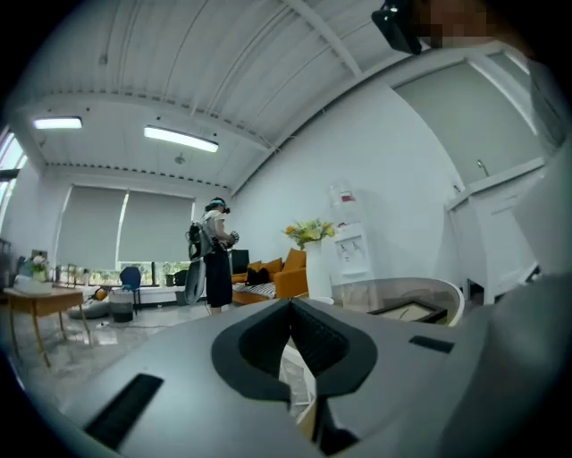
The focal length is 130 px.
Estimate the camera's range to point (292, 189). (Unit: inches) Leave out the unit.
80.3
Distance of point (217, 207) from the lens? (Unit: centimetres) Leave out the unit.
153.3
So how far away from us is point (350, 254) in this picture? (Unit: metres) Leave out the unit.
1.069
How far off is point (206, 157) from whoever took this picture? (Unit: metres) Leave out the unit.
2.364
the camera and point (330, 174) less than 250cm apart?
yes
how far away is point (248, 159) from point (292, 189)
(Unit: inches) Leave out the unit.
57.2
